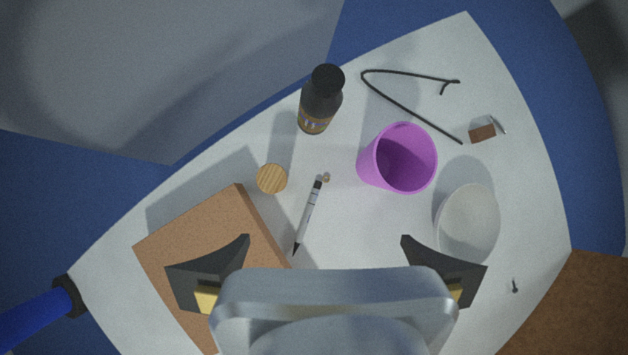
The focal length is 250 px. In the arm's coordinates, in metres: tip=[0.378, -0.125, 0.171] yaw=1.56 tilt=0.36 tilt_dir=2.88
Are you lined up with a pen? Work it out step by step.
Pen: at (306, 215)
Spot straight below the gripper: (307, 214)
Offset right in the picture ≈ -0.001 m
Offset up in the picture ≈ -0.001 m
Picture right, in the arm's axes = (cos(yaw), sin(yaw)) = (cos(1.56), sin(1.56)) = (0.011, 1.000)
Picture up, in the arm's axes = (-sin(yaw), cos(yaw)) = (-1.000, 0.011)
Move = offset right · picture right + offset up · picture up = -0.001 · (0.011, 1.000) + (-0.001) · (-1.000, 0.011) = (0.001, -0.001) m
Target = tip + move = (0.378, -0.125) + (0.001, -0.001) = (0.379, -0.126) m
Length of the move = √(0.001² + (-0.001)²) = 0.001 m
Lined up (within 0.02 m)? 0.001 < 0.02, so yes
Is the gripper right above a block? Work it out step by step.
Block: at (482, 133)
Spot straight below the gripper: (307, 214)
Offset right in the picture ≈ 0.293 m
Offset up in the picture ≈ 0.131 m
Picture right, in the arm's axes = (cos(yaw), sin(yaw)) = (cos(1.56), sin(1.56)) = (0.011, 1.000)
Picture up, in the arm's axes = (-sin(yaw), cos(yaw)) = (-1.000, 0.011)
Move = offset right · picture right + offset up · picture up = 0.293 · (0.011, 1.000) + 0.131 · (-1.000, 0.011) = (-0.128, 0.294) m
Target = tip + move = (0.378, -0.125) + (-0.128, 0.294) = (0.250, 0.169) m
Length of the move = √((-0.128)² + 0.294²) = 0.321 m
Lined up (within 0.02 m)? 0.321 ≥ 0.02, so no
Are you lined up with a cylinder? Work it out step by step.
Cylinder: at (271, 178)
Spot straight below the gripper: (307, 214)
Offset right in the picture ≈ -0.043 m
Offset up in the picture ≈ 0.045 m
Picture right, in the arm's axes = (cos(yaw), sin(yaw)) = (cos(1.56), sin(1.56)) = (0.011, 1.000)
Picture up, in the arm's axes = (-sin(yaw), cos(yaw)) = (-1.000, 0.011)
Move = offset right · picture right + offset up · picture up = -0.043 · (0.011, 1.000) + 0.045 · (-1.000, 0.011) = (-0.045, -0.043) m
Target = tip + move = (0.378, -0.125) + (-0.045, -0.043) = (0.333, -0.168) m
Length of the move = √((-0.045)² + (-0.043)²) = 0.062 m
Lined up (within 0.02 m)? 0.062 ≥ 0.02, so no
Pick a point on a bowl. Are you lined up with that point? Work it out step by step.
Bowl: at (468, 223)
Spot straight below the gripper: (307, 214)
Offset right in the picture ≈ 0.271 m
Offset up in the picture ≈ -0.022 m
Picture right, in the arm's axes = (cos(yaw), sin(yaw)) = (cos(1.56), sin(1.56)) = (0.011, 1.000)
Picture up, in the arm's axes = (-sin(yaw), cos(yaw)) = (-1.000, 0.011)
Move = offset right · picture right + offset up · picture up = 0.271 · (0.011, 1.000) + (-0.022) · (-1.000, 0.011) = (0.025, 0.271) m
Target = tip + move = (0.378, -0.125) + (0.025, 0.271) = (0.403, 0.146) m
Length of the move = √(0.025² + 0.271²) = 0.272 m
Lined up (within 0.02 m)? 0.272 ≥ 0.02, so no
